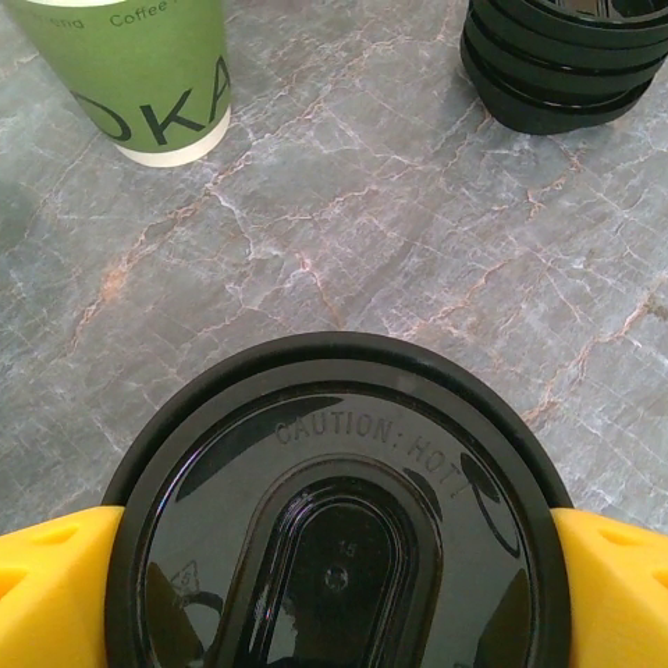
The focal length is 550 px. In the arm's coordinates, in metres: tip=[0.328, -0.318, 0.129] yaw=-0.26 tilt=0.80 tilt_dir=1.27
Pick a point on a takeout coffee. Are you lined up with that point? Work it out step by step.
Takeout coffee: pixel (338, 529)
Going straight down, the gripper lands at: (335, 537)
Offset right in the picture ≈ 0.000 m
Offset up in the picture ≈ 0.001 m
Picture right, in the arm's axes = (cos(yaw), sin(yaw)) = (cos(-0.26), sin(-0.26)) = (0.966, -0.257)
Picture up, in the arm's axes = (-sin(yaw), cos(yaw)) = (0.257, 0.966)
Move = offset right × picture right + offset up × picture up = 0.000 × (0.966, -0.257) + 0.001 × (0.257, 0.966) = (0.000, 0.001) m
Target = tip + move = (0.328, -0.318) + (0.000, 0.001) = (0.328, -0.317) m
Length of the move = √(0.000² + 0.001²) = 0.001 m
Lined up (within 0.02 m)? 0.001 < 0.02, so yes
